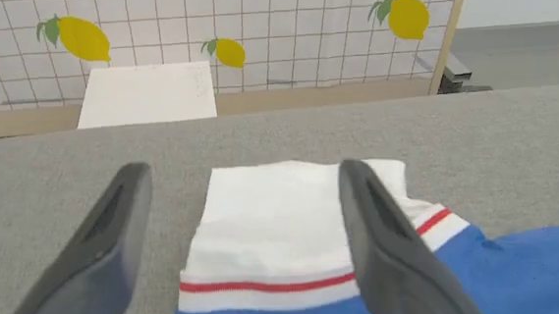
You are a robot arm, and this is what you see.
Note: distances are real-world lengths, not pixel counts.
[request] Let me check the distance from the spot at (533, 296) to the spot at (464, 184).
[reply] approx. 88 mm
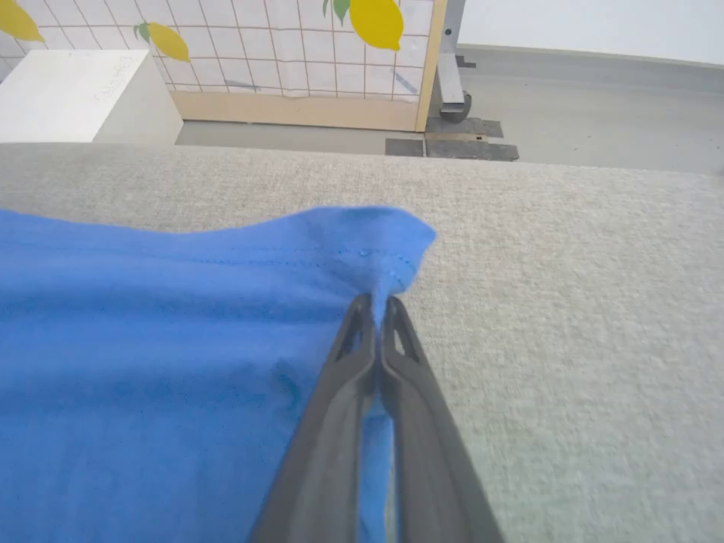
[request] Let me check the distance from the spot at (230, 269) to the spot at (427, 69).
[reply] approx. 483 mm
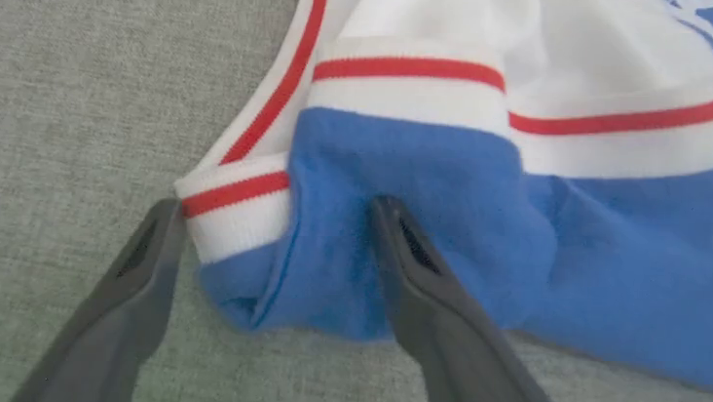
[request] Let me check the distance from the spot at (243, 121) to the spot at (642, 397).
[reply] approx. 114 mm
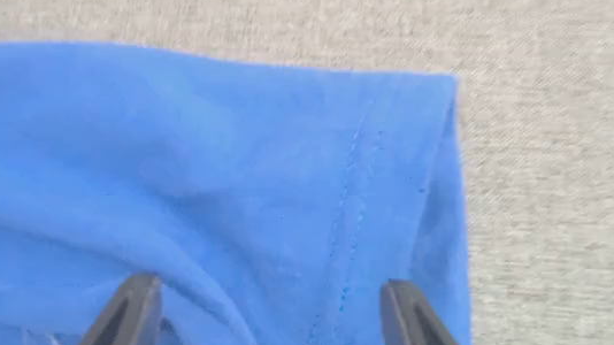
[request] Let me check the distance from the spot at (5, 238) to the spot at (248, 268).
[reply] approx. 60 mm
